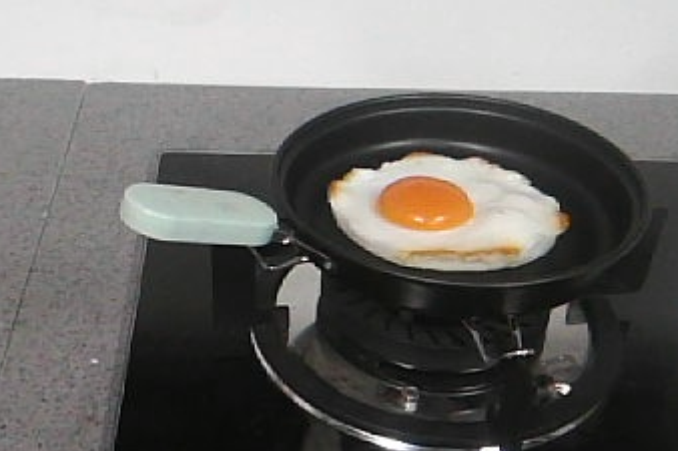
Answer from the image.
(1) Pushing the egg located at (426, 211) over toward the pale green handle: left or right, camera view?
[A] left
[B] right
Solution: [A] left
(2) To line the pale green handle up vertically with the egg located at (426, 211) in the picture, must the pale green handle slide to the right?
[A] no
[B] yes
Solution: [B] yes
